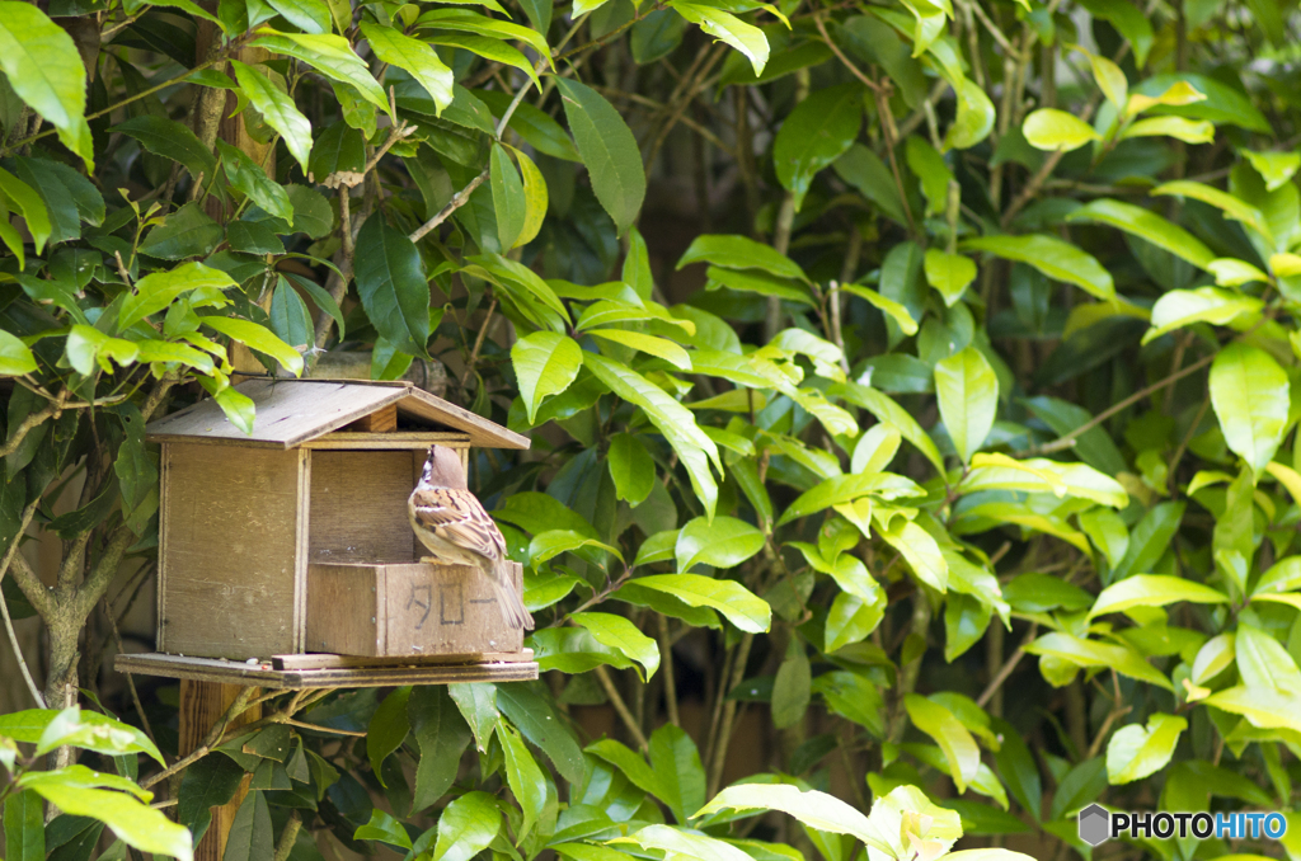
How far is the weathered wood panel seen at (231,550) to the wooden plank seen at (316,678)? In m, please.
0.125 m
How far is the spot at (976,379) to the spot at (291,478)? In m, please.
0.671 m
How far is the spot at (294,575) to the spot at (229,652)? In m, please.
0.077 m
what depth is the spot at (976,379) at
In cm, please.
156.5 cm
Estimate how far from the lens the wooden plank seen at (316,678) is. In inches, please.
45.4 in
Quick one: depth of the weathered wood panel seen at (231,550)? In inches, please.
47.7 in
